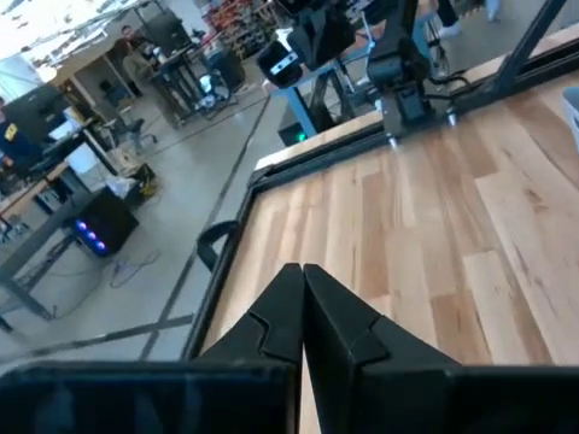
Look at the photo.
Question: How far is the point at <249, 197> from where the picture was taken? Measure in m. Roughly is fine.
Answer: Approximately 0.85 meters.

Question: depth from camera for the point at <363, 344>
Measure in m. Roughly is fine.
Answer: 0.06 meters or so.

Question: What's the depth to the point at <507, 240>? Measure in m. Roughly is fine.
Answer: Around 0.45 meters.

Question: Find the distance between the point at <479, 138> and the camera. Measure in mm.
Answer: Around 632 millimeters.

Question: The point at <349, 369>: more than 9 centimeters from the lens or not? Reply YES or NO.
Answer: NO

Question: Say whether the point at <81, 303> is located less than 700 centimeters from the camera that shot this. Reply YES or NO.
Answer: YES

